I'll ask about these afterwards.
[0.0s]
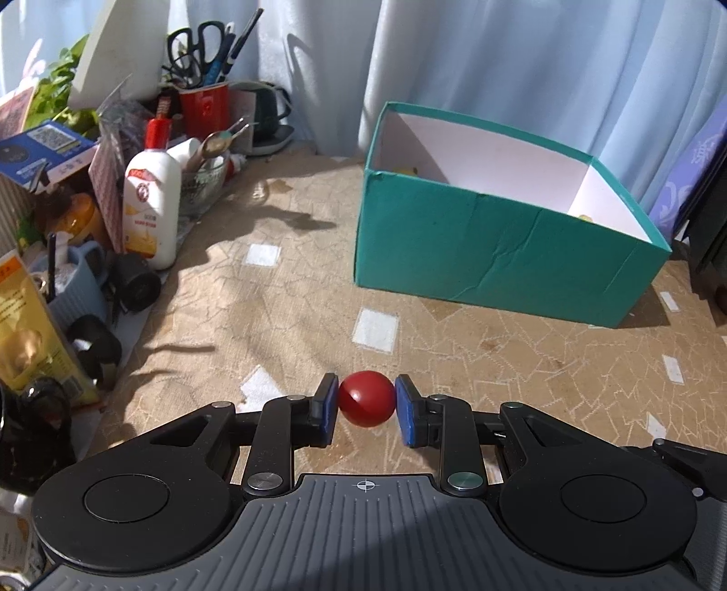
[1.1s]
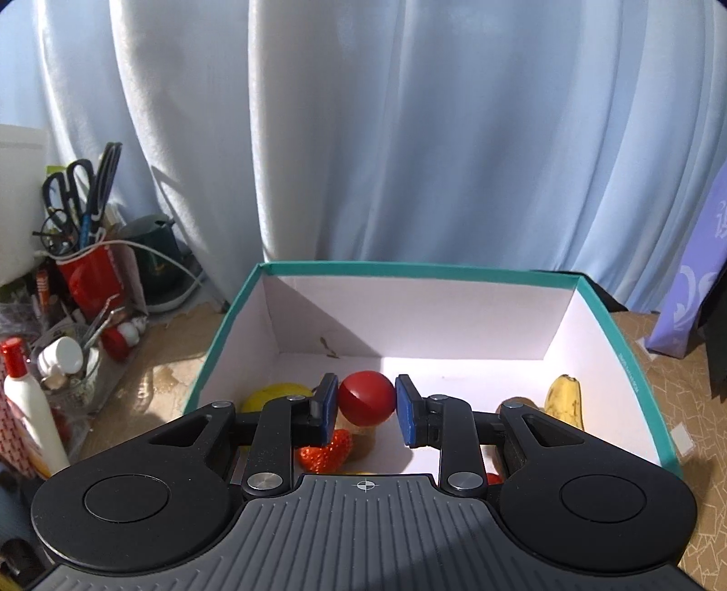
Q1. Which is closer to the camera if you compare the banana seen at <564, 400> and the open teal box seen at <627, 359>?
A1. open teal box

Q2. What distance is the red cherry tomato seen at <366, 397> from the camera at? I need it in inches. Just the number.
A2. 5.4

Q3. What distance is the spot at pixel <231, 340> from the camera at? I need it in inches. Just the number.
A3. 8.9

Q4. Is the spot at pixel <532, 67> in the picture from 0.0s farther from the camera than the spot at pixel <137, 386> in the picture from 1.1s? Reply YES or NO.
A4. YES

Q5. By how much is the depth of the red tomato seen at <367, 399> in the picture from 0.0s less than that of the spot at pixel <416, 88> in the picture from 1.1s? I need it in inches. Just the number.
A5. 6.6

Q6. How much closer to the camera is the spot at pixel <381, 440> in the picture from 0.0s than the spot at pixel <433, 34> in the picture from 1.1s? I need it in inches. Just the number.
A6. 2.2

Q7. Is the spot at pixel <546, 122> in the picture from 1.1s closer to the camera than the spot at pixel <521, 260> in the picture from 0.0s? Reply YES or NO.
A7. NO

